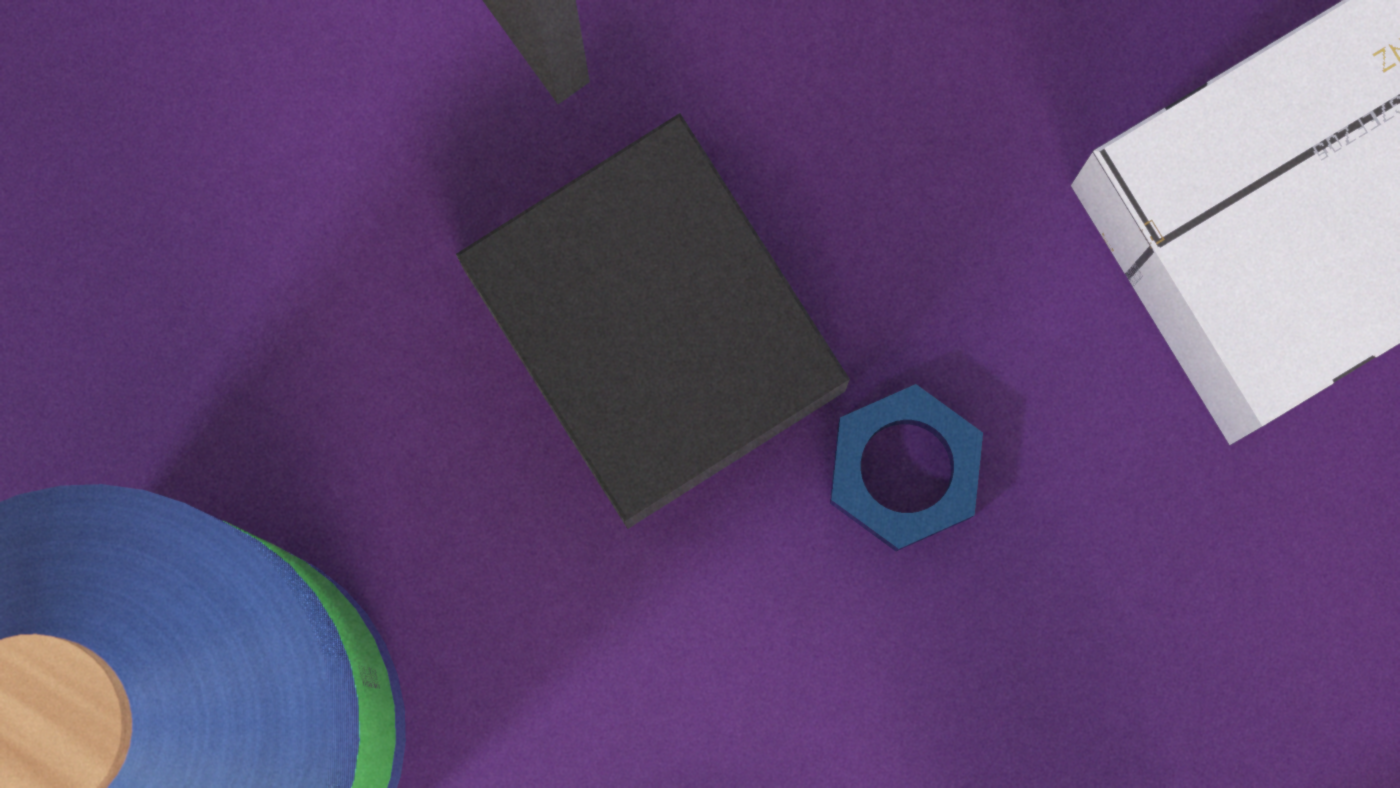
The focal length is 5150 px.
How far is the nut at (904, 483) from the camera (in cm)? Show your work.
Actual size ≈ 3.7 cm
Edge pixels: (897, 550), (915, 384)
Apparent size = sqrt((915 - 897)^2 + (550 - 384)^2) = 167 px
Distance = focal length * actual size / apparent size = 5150 * 3.7 / 167 = 114.1 cm
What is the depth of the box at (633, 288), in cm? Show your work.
Actual size ≈ 7.1 cm
Edge pixels: (567, 183), (740, 457)
Apparent size = sqrt((740 - 567)^2 + (457 - 183)^2) = 324 px
Distance = focal length * actual size / apparent size = 5150 * 7.1 / 324 = 112.9 cm
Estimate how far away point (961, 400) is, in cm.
116.6
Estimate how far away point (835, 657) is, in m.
1.16
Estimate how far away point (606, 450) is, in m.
1.12
